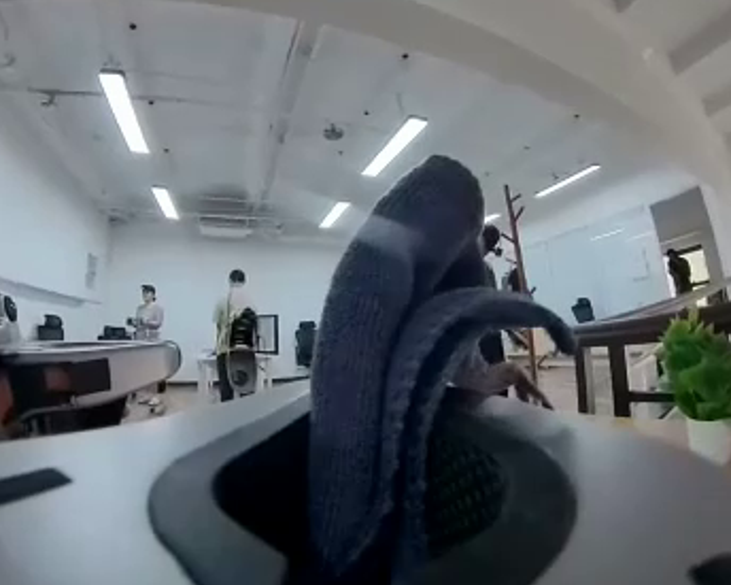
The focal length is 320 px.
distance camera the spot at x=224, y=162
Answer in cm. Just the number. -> 412.0
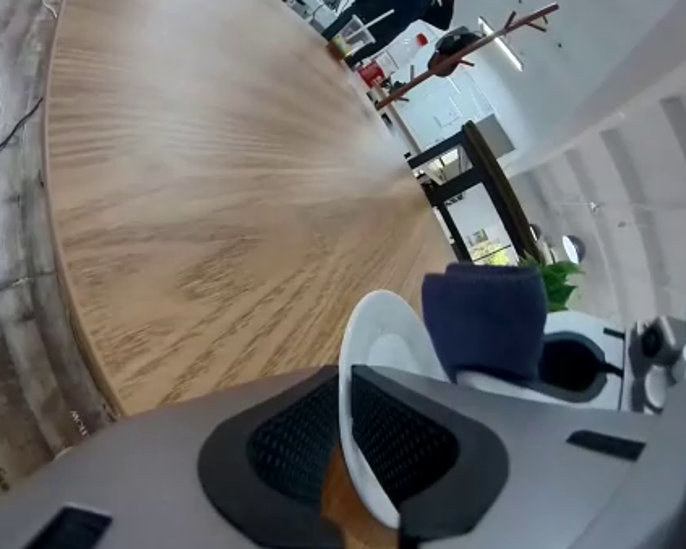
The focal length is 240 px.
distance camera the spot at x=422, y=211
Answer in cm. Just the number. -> 53.9
